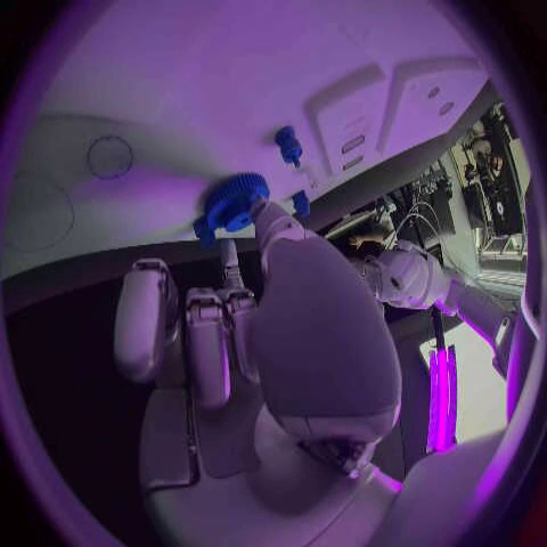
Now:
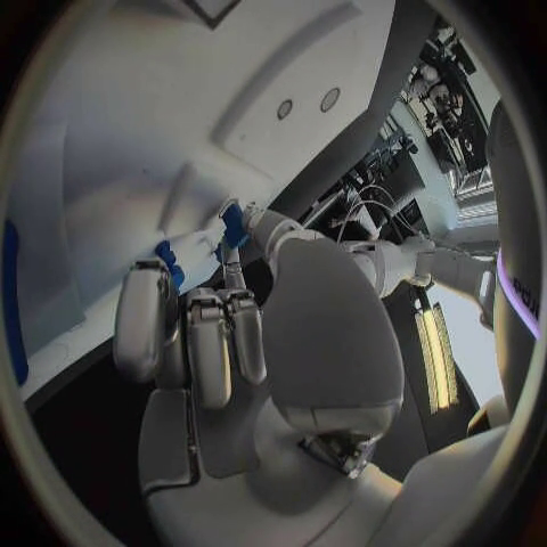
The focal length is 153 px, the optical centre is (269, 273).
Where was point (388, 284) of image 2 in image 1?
[430, 300]
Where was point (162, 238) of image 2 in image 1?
[297, 122]
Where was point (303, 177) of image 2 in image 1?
[382, 168]
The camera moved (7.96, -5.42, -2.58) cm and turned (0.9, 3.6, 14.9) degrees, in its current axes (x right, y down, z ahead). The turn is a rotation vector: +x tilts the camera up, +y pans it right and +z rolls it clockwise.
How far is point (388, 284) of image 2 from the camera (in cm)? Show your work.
Match in image 1: (430, 300)
Lens distortion: too large to triangulate
Depth ≈ 25.1 cm
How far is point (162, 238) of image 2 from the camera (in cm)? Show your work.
Match in image 1: (297, 122)
Lens distortion: too large to triangulate
Depth ≈ 10.6 cm
